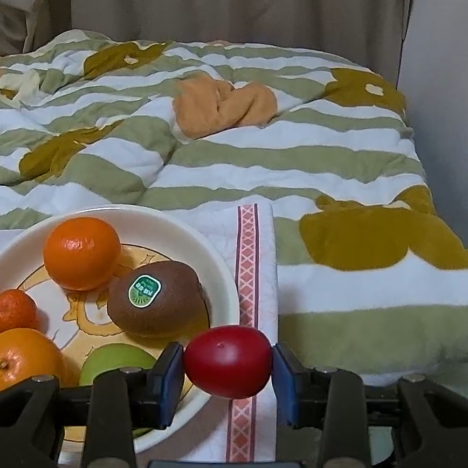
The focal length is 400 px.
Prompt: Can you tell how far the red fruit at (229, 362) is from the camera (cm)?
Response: Approx. 13.3 cm.

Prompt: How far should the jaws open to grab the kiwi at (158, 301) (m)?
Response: Approx. 0.063 m.

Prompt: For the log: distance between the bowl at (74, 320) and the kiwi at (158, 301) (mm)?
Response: Approx. 81 mm.

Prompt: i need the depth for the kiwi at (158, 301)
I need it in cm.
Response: Approx. 24.1 cm.

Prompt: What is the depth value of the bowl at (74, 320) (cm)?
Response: Approx. 27.7 cm.

